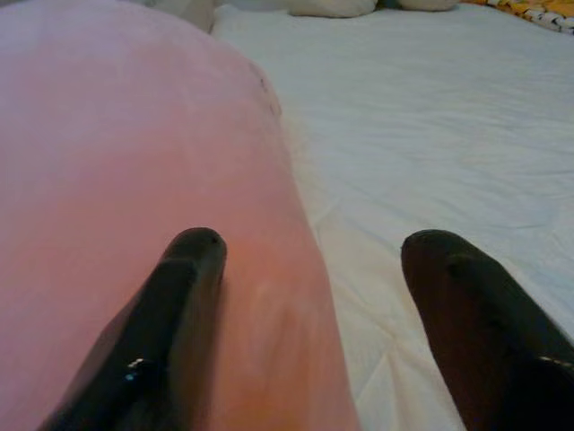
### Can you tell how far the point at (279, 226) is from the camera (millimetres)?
145 mm from the camera.

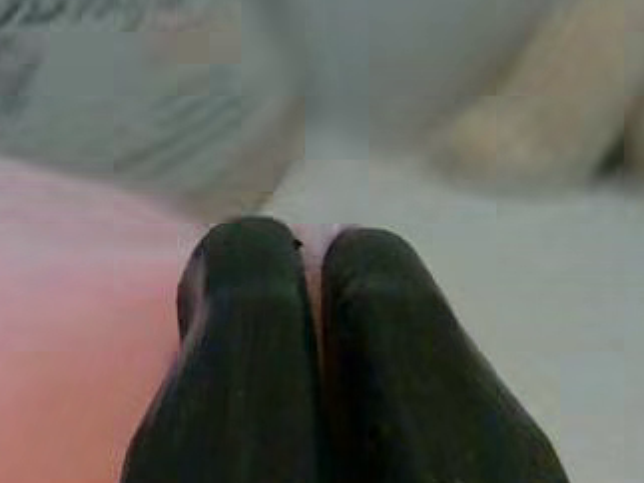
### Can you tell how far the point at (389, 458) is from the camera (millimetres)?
63 mm from the camera.

